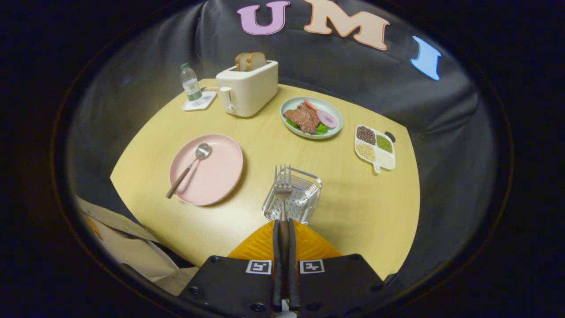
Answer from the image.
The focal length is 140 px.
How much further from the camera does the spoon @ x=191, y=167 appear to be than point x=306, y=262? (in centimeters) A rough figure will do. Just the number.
27
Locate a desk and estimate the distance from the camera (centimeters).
x=353, y=212, 31 cm
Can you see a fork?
yes
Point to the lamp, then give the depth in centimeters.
no lamp in view
